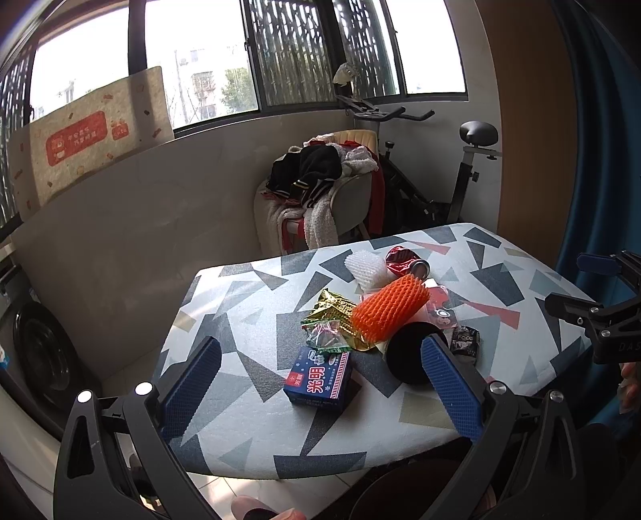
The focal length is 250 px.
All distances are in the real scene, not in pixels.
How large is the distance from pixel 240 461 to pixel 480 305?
493 mm

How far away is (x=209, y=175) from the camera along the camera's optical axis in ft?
3.658

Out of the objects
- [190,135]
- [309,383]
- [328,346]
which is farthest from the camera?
[190,135]

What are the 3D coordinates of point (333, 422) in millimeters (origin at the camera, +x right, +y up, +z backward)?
(21, -211, -284)

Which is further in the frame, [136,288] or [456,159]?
[456,159]

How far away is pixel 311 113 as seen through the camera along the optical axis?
1372 mm

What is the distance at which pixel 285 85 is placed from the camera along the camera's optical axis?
1348 mm

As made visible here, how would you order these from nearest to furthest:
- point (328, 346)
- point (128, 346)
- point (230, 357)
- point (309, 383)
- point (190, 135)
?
point (309, 383)
point (328, 346)
point (230, 357)
point (190, 135)
point (128, 346)

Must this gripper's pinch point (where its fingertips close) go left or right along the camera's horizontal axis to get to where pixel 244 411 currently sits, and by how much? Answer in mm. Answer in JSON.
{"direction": "left", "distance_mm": 111}

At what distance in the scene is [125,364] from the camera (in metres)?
1.051

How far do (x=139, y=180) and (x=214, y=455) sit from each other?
3.803 ft

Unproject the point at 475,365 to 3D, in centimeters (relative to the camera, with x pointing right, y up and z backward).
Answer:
(24.5, -15.5, -30.5)

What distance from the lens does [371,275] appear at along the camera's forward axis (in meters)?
0.497

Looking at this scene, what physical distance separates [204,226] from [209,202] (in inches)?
5.10

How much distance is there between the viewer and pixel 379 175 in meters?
1.096

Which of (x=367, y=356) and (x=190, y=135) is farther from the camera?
(x=190, y=135)

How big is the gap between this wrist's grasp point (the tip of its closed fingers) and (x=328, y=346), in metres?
0.238

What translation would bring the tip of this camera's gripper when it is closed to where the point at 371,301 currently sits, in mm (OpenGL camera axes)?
(75, -15, -210)

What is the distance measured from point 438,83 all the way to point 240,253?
167.6 centimetres

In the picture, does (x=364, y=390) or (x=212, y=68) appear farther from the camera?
(x=212, y=68)

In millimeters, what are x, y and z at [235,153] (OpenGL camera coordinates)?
(-440, 601, -1163)

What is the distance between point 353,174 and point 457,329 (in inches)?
33.58

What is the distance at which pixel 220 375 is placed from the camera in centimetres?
37.7

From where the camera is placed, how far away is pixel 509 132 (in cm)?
52.8

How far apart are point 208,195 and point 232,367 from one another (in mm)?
1020

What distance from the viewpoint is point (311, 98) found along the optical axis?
58.91 inches

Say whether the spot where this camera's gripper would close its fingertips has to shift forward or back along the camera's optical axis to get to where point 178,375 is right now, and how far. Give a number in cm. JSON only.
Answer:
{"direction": "back", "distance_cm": 5.3}
